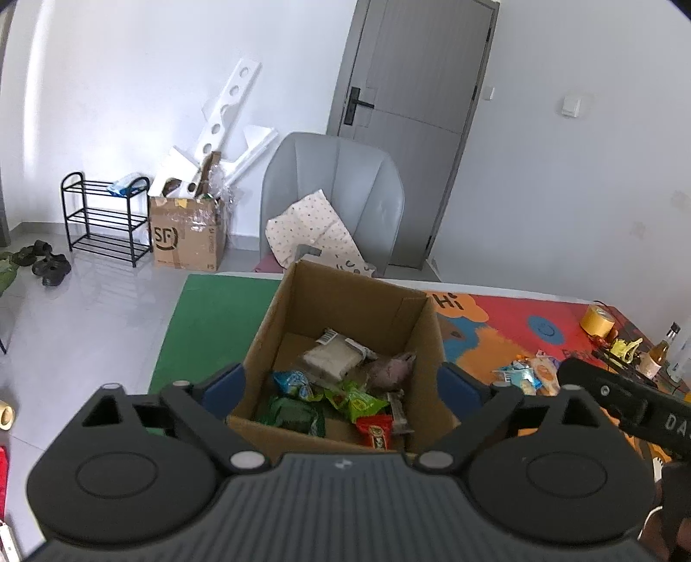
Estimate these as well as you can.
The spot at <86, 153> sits 142.8 centimeters from the camera.
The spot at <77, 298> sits 127.6 centimeters from the camera.
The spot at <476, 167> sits 172.4 centimeters from the camera.
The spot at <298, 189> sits 101.1 centimeters from the camera.
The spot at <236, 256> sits 190.0 centimeters from the camera.
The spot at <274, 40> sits 134.5 centimeters from the camera.
